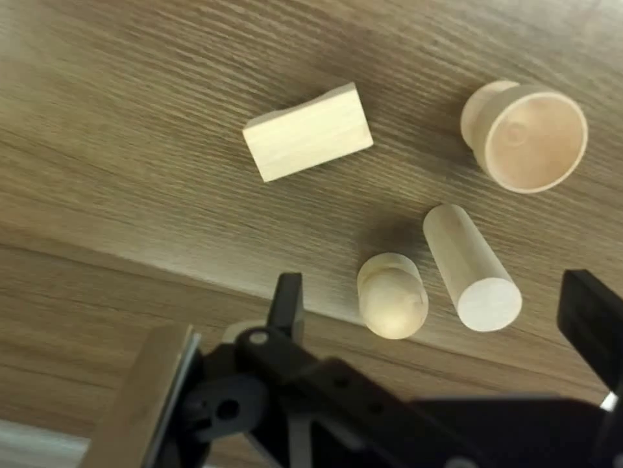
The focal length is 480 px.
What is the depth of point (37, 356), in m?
0.347
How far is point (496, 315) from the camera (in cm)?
22.4
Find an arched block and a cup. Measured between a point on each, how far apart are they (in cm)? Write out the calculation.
Arched block: pixel (309, 134), depth ≈ 24.8 cm
Cup: pixel (533, 139), depth ≈ 23.9 cm
Offset across the image ≈ 11.3 cm
Depth offset = 24.8 - 23.9 = 0.9 cm
Distance = √(offset across the image² + depth offset²) = √(11.3² + 0.9²) = 11.3 cm
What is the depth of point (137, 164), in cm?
28.6
